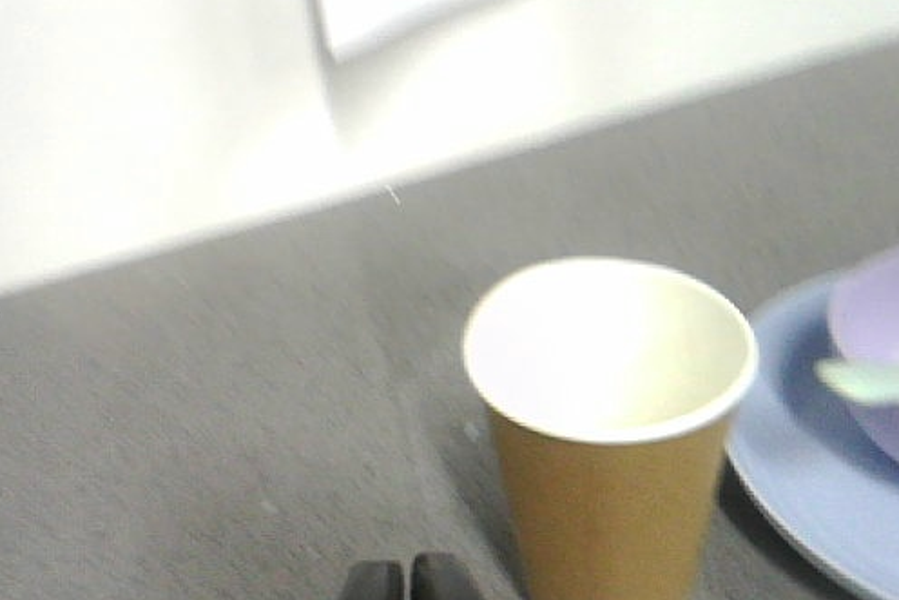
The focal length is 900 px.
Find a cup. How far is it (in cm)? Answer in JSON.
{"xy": [611, 367], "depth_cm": 33.0}
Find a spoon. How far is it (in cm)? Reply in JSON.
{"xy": [865, 383], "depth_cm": 31.9}
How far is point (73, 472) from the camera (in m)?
0.467
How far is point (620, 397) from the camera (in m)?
0.330
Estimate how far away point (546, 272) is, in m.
0.313
